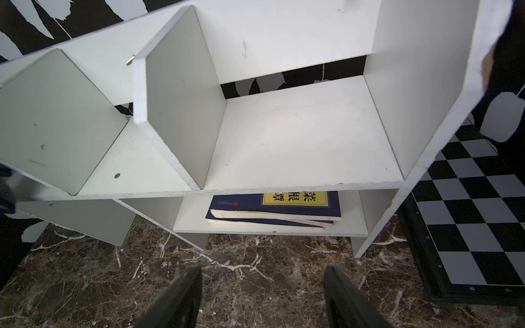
How far do I shift left or right to line up with the blue book near (x=305, y=205) in cm? Use a full sentence.
The lateral offset of the blue book near (x=305, y=205) from the gripper fingertips is 5.7 cm right.
my fingertips and the black-and-grey checkered board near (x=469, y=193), less than 85 cm apart? Write 1 for yes and 0 for no.
1
Measured only along the gripper's pointing direction, how far away from the fingertips is the blue book near (x=305, y=205) in cm? Use a full sentence.
Along the gripper's pointing direction, the blue book near (x=305, y=205) lies ahead of the fingertips by 14.7 cm.
